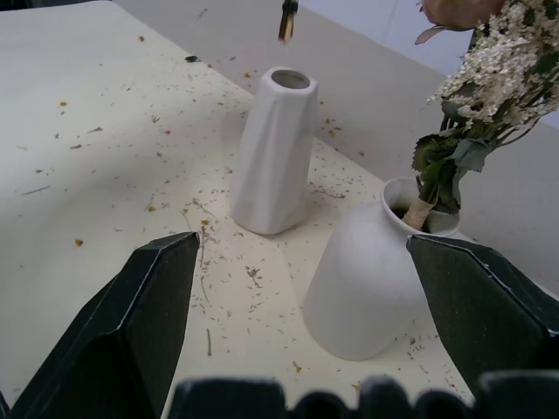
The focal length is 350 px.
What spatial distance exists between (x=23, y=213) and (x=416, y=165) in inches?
12.63

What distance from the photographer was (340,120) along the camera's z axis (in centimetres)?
48.9

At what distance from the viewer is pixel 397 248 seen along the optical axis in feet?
0.63

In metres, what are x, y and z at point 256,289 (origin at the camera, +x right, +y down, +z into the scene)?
(-0.016, 0.069, 0.293)

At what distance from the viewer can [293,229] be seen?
1.133 ft

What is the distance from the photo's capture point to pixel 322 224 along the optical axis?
0.36 metres

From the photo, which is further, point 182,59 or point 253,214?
point 182,59

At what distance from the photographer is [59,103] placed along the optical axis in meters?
0.41

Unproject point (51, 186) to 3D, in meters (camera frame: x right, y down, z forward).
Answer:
(-0.215, -0.021, 0.328)

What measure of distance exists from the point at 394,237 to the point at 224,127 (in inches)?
12.00

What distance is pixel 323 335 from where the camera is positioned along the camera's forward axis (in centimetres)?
25.8

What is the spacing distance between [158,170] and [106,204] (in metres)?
0.07

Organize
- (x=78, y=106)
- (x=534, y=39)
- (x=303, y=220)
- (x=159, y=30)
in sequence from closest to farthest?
(x=534, y=39)
(x=303, y=220)
(x=78, y=106)
(x=159, y=30)

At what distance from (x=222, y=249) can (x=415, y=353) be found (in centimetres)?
18.4

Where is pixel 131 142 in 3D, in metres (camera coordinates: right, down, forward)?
(-0.163, -0.074, 0.390)

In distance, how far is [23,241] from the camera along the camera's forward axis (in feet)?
0.93

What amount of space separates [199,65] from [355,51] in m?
0.24

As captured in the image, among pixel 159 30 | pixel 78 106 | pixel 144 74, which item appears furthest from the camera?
pixel 159 30

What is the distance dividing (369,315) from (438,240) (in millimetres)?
138

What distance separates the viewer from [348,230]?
8.42 inches

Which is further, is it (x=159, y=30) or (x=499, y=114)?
(x=159, y=30)

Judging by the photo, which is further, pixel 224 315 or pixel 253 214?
pixel 253 214

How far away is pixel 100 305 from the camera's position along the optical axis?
6.2cm
